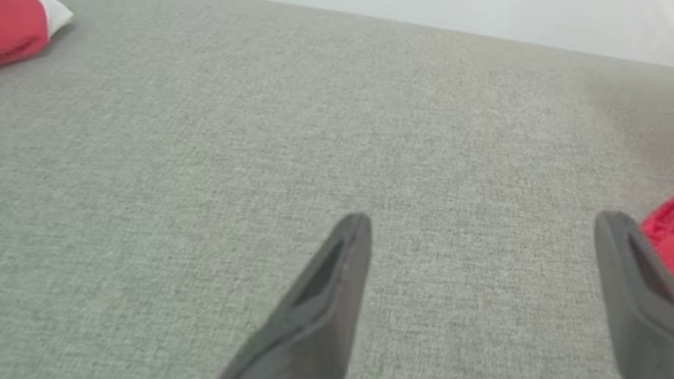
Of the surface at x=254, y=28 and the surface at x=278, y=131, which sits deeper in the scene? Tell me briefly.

The surface at x=254, y=28 is deeper.

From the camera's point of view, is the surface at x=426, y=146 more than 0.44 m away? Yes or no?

no

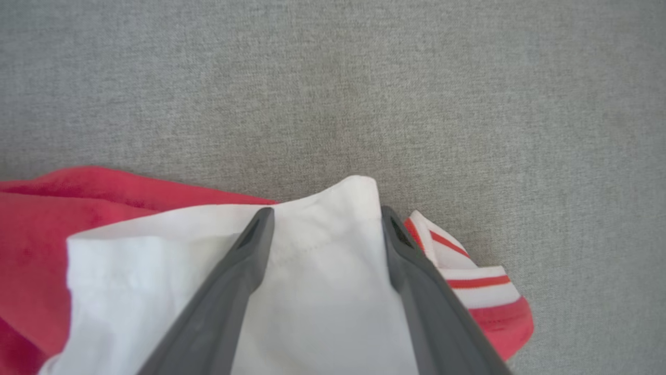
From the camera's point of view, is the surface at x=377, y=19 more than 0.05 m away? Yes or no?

yes

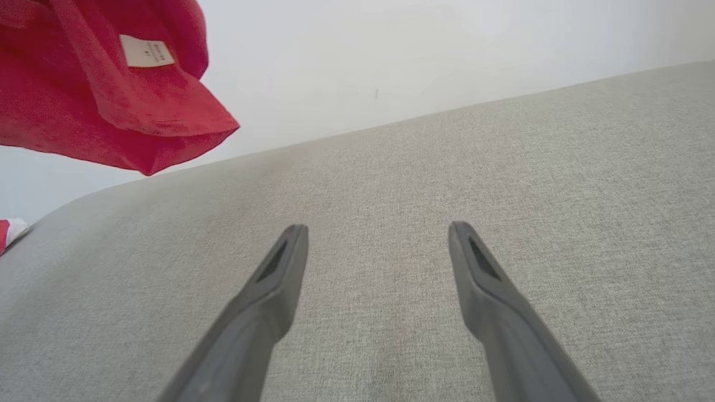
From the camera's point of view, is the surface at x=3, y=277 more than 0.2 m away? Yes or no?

yes

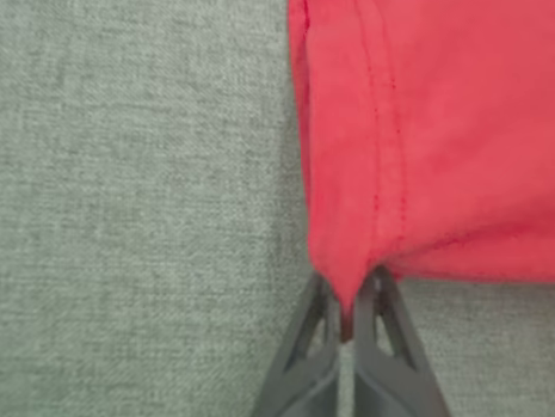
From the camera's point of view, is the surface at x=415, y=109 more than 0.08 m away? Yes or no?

yes

